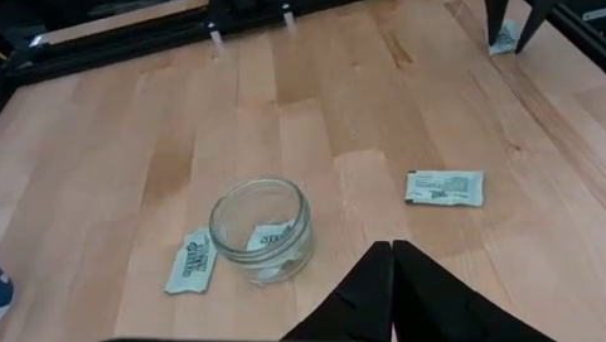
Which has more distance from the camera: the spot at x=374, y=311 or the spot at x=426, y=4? The spot at x=426, y=4
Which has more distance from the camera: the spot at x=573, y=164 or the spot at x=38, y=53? The spot at x=38, y=53
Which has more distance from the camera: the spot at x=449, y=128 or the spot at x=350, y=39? The spot at x=350, y=39
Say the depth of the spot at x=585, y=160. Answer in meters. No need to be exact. 0.31 metres
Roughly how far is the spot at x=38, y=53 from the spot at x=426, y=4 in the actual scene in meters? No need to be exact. 0.59 metres
